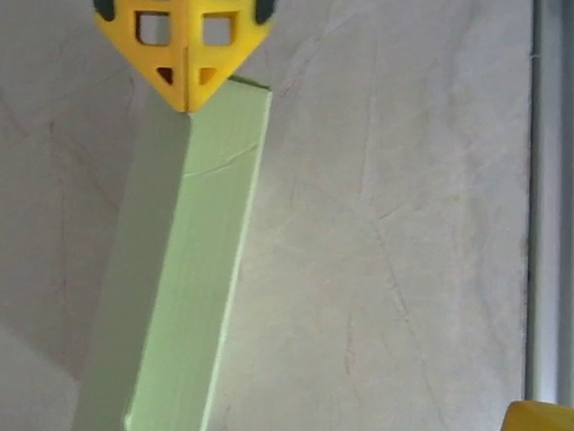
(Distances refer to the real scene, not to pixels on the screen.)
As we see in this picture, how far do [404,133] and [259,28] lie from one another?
0.177m

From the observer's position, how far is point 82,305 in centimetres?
27.7

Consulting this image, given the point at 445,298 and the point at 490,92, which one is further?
the point at 490,92

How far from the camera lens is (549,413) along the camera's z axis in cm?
8.6

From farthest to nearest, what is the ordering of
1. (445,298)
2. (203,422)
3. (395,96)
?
(395,96) → (445,298) → (203,422)

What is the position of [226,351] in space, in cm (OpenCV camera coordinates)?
(-3.3, 7.4, 27.6)

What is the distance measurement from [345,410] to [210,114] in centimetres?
17.2

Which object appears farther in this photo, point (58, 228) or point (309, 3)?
point (309, 3)

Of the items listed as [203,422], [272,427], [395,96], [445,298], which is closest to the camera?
[203,422]

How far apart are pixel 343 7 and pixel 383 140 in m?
0.089

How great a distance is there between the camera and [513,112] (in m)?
0.318

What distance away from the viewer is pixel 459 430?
0.275 metres

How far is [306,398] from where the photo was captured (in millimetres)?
274

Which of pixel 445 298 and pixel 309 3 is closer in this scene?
pixel 445 298

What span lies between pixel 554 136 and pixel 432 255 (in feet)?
0.336

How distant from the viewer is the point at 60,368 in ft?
0.880

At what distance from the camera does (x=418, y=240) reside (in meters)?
0.297

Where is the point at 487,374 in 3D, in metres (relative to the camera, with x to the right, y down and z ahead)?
(0.106, 0.085, 0.283)

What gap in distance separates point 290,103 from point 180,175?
15.5 centimetres

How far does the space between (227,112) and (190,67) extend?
0.048 m

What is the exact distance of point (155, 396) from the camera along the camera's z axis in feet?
0.560

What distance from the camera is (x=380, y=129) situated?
0.310 m

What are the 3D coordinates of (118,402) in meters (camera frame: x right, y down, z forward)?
(-0.053, 0.059, 0.155)
